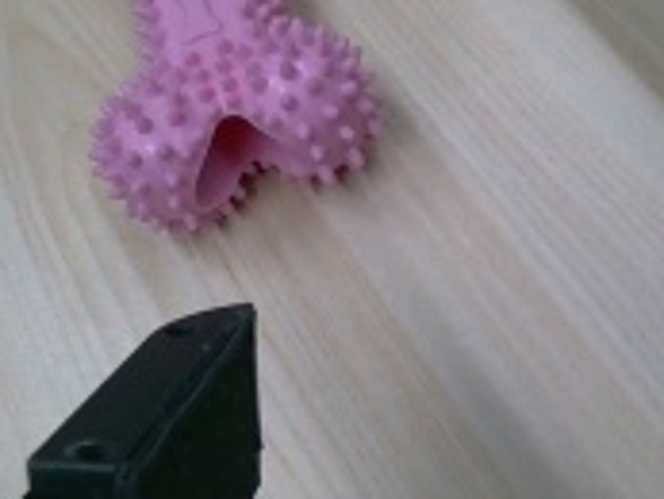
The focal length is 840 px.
Identify the one closer to the camera: point (497,86) or point (278,94).
Answer:
point (278,94)
So is point (351,370) further from the camera than 8 cm, would you say?
Answer:
yes
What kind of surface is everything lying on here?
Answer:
A light wood-grain surface
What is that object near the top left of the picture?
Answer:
A pink spiky bone-shaped toy
Along the viewing direction, how far away is point (47,397)?
Answer:
18.0 cm
Give an estimate of the distance between point (504,120) and the pink spiked bone toy at (209,17).
Answer:
6.5 cm
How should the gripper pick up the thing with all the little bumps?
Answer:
Gently, as it's hollow and torn
